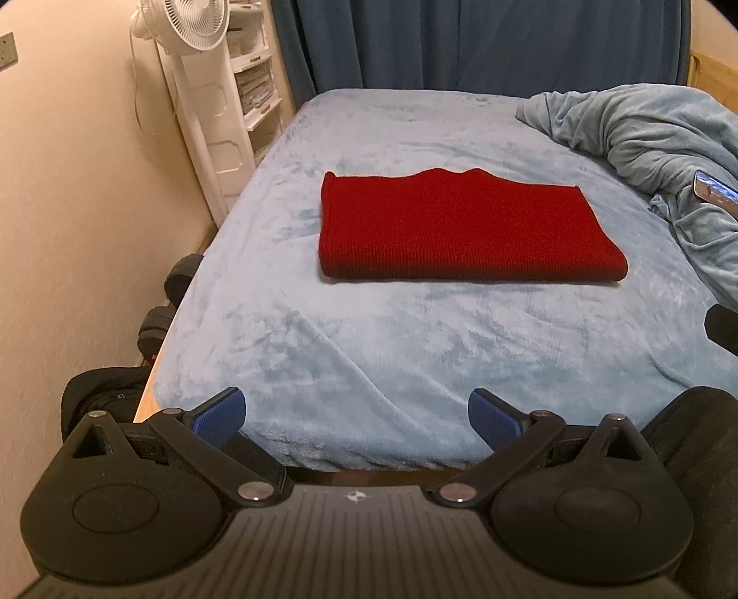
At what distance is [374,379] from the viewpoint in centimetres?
37.2

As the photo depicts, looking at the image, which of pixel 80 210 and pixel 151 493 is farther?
pixel 80 210

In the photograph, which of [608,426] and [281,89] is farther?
[281,89]

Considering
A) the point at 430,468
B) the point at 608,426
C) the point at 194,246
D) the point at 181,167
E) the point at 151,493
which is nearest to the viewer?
the point at 151,493

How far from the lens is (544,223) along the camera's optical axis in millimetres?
513

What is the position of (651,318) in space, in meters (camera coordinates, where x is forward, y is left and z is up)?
(0.392, -0.464, -0.023)

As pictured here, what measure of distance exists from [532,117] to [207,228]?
1.328 meters

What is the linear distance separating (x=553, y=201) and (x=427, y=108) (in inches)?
29.41

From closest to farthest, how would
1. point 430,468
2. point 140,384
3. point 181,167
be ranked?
1. point 430,468
2. point 140,384
3. point 181,167

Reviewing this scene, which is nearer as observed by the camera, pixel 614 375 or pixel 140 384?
pixel 614 375

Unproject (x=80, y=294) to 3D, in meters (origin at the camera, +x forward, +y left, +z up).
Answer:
(0.648, 0.699, 0.024)

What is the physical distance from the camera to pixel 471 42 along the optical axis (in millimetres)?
1090

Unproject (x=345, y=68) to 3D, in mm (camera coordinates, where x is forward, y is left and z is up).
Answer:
(1242, 59, 1037)

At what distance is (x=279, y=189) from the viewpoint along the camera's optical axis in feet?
2.283

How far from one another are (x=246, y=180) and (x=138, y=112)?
0.515 meters

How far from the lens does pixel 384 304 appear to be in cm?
44.5

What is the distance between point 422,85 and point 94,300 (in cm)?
149.2

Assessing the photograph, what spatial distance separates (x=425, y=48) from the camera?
1.153m

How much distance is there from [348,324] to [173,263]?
917 millimetres

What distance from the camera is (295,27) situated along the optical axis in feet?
3.591

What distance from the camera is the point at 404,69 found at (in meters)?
1.228

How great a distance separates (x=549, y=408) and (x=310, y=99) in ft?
5.059

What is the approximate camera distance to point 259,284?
0.494m
